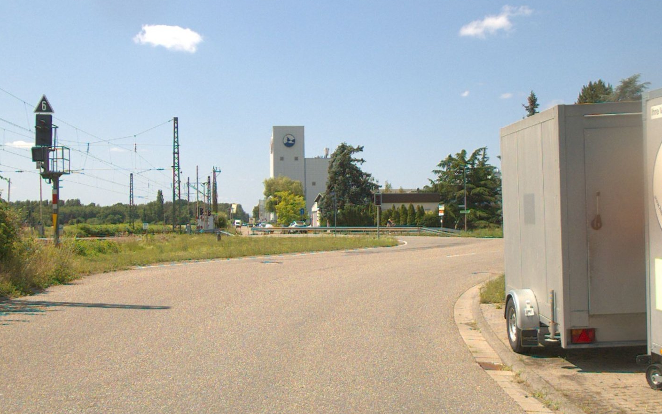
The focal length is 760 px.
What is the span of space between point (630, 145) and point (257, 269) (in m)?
15.5

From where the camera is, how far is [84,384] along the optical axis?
6.95 metres

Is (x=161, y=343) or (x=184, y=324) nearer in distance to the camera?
(x=161, y=343)

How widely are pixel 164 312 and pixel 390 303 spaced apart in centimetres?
406

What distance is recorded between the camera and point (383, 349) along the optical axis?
29.6 feet

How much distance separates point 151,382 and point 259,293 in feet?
26.2

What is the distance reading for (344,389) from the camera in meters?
6.81

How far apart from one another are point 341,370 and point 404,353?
1280mm

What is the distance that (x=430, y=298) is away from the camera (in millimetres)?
14540

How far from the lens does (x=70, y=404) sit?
6145 mm

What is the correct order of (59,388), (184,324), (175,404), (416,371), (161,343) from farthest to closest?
(184,324) → (161,343) → (416,371) → (59,388) → (175,404)

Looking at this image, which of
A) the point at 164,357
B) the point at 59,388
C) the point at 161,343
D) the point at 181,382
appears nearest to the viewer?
the point at 59,388

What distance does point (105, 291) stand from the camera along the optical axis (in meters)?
15.1

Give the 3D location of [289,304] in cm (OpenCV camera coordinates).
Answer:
(-73, 164, 1333)

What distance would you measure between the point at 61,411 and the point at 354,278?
13.5 meters

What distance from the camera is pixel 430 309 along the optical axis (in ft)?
42.4

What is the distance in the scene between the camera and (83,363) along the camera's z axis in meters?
7.83

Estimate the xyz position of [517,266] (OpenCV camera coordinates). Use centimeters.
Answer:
(242, 74, 992)

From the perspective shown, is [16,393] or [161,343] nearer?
[16,393]

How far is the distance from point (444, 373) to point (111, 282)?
11.1 metres

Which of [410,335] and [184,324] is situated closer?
[410,335]

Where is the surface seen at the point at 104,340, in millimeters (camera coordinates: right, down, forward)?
(-2792, 1573, 9253)

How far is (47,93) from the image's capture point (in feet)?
103
